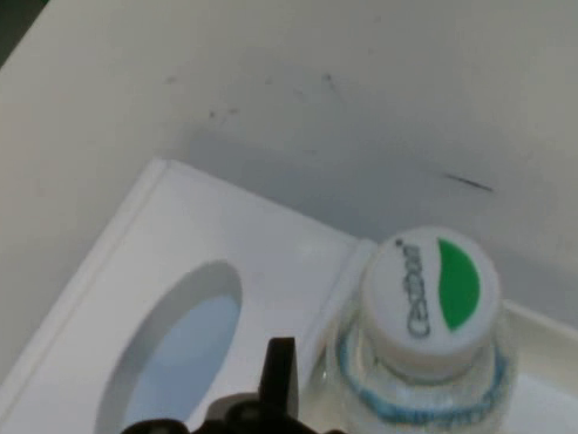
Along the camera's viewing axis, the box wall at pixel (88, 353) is 28.9 centimetres out.
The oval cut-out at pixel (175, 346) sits 36.0 centimetres from the camera.
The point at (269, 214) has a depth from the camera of 30.5 centimetres.
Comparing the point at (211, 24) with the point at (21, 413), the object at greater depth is the point at (211, 24).
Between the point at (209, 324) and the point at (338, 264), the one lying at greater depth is the point at (209, 324).
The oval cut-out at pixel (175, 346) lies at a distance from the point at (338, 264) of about 11.4 centimetres.
